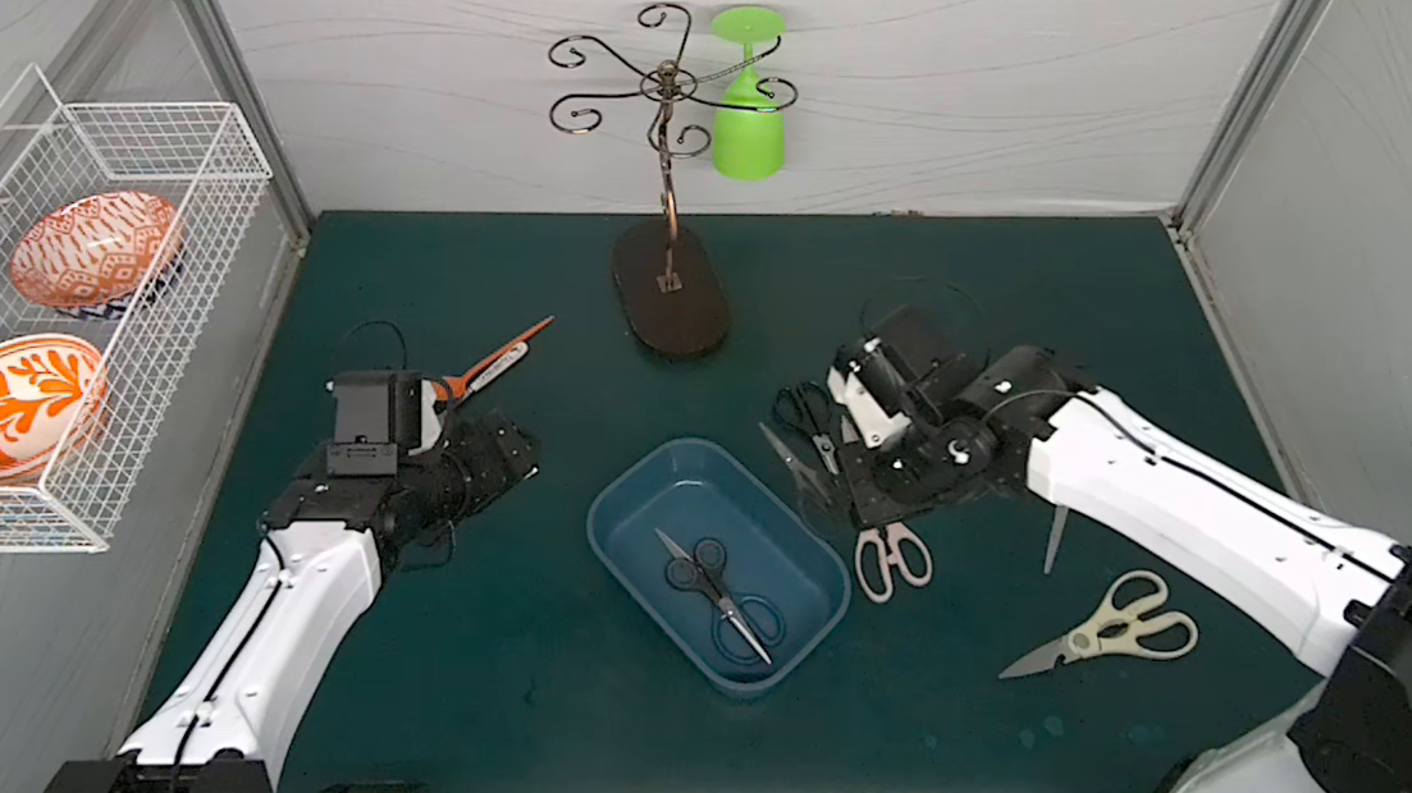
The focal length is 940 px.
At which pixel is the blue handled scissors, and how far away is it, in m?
(746, 631), 0.871 m
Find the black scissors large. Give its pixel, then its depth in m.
(729, 613), 0.883 m
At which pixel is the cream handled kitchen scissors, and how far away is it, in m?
(1040, 660), 0.866 m
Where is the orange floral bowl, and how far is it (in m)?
(5, 408), 0.644 m
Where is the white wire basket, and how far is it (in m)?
(16, 376), 0.648 m
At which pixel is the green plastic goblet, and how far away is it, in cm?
(746, 125), 100.7 cm
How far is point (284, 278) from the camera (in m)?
1.229
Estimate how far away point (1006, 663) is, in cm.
86.5
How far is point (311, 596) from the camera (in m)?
0.530
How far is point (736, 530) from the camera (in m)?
0.953
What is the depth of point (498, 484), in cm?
76.5
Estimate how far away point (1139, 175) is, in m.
1.228
